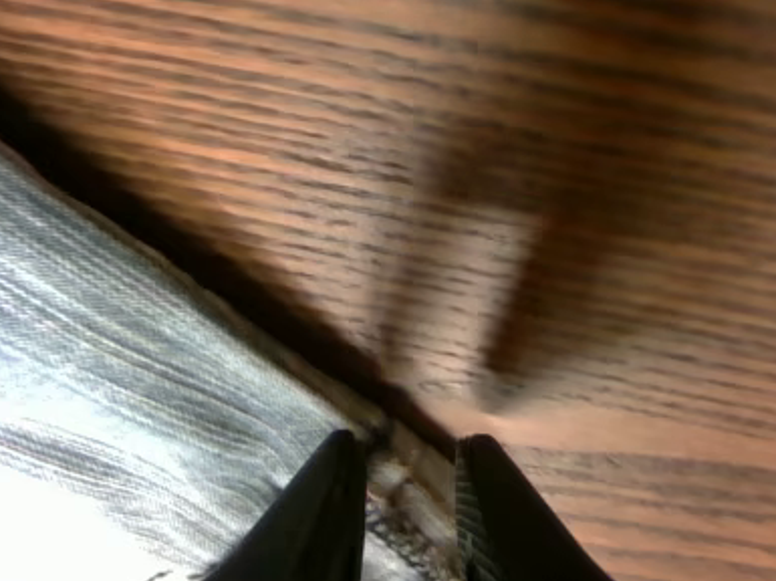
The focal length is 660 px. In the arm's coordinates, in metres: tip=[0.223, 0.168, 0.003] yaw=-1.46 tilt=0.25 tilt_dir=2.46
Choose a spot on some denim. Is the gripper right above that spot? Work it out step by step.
Denim: at (43, 424)
Where the gripper would land: (413, 438)
Error right in the picture ≈ -0.059 m
Error up in the picture ≈ -0.003 m
Picture right, in the arm's axes = (cos(yaw), sin(yaw)) = (cos(-1.46), sin(-1.46)) = (0.111, -0.994)
Picture up, in the arm's axes = (-sin(yaw), cos(yaw)) = (0.994, 0.111)
Move = error right × picture right + error up × picture up = -0.059 × (0.111, -0.994) + (-0.003) × (0.994, 0.111) = (-0.010, 0.058) m
Goal = tip + move = (0.223, 0.168) + (-0.010, 0.058) = (0.213, 0.226) m
Length of the move = √((-0.010)² + 0.058²) = 0.059 m
Lined up (within 0.02 m)? 0.059 ≥ 0.02, so no
